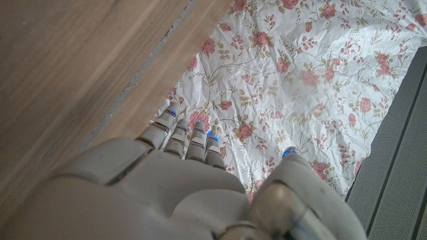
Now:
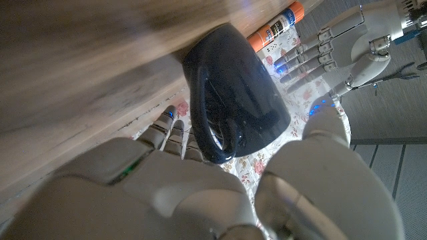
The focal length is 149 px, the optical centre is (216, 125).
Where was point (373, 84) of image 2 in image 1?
out of view
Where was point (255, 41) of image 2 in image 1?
out of view
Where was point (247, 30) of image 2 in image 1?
out of view
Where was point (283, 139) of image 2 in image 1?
[332, 36]
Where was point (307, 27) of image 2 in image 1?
out of view
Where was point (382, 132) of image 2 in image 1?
out of view
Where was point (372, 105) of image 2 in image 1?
out of view
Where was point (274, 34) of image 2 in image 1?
out of view
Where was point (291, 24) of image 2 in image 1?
out of view
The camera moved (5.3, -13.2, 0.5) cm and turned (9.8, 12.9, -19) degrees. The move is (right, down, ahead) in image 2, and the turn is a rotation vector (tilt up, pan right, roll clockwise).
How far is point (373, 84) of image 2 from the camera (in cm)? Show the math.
Same point in image 1: out of view, so can't triangulate
Depth by eye ≈ 145.9 cm
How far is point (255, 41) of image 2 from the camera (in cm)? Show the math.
Same point in image 1: out of view, so can't triangulate
Depth by eye ≈ 25.4 cm
